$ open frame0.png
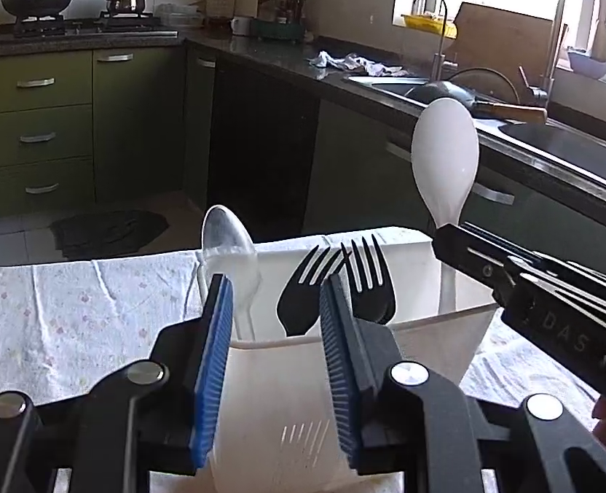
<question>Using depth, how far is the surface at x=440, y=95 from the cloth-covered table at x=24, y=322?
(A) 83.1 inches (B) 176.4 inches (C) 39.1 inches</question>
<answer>C</answer>
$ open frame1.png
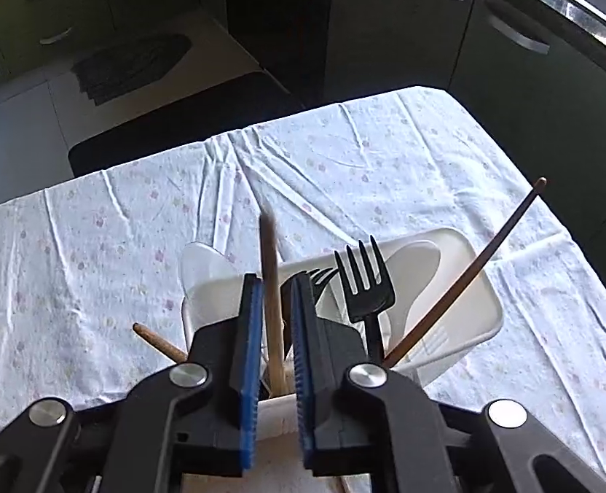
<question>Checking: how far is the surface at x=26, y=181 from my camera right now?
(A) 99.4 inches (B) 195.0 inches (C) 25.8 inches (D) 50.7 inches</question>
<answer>D</answer>
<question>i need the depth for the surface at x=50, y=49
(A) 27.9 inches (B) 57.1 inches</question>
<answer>B</answer>
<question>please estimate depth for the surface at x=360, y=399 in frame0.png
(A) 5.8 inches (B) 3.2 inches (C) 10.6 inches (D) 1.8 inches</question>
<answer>B</answer>
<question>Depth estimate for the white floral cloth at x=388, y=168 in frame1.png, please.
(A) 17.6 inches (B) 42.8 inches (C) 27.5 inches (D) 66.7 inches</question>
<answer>A</answer>
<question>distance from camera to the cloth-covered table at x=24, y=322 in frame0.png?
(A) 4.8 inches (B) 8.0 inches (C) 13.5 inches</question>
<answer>C</answer>
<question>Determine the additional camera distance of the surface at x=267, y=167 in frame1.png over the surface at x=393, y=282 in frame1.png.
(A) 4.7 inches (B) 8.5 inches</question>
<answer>B</answer>
